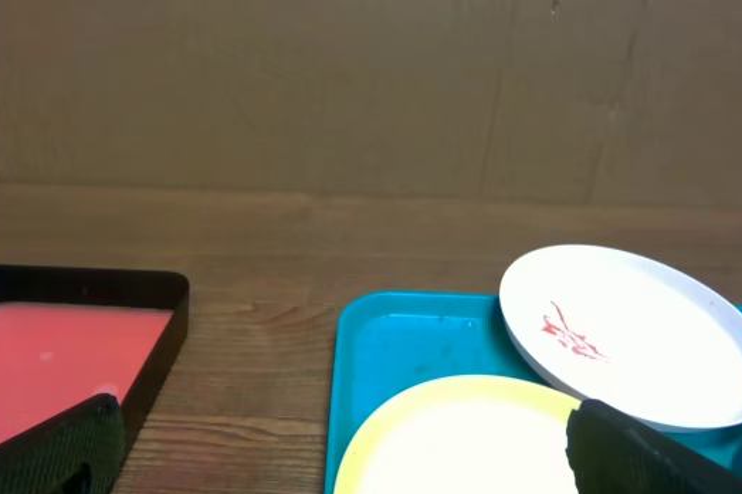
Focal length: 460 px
<question>Gripper needs to line up with the tray at [417, 338]. Right or left?</question>
<answer>Right.</answer>
<question>which vertical way in the frame should the gripper move to stay clear of the yellow-green plate at [457, 447]?</question>
<answer>Up.</answer>
<question>gripper close to the yellow-green plate at [457, 447]: should it move right or left to back off?</question>
<answer>Left.</answer>
<question>On the screen, to get to the yellow-green plate at [457, 447], which vertical direction does the tray at [417, 338] need to take?</question>
<answer>Down.</answer>
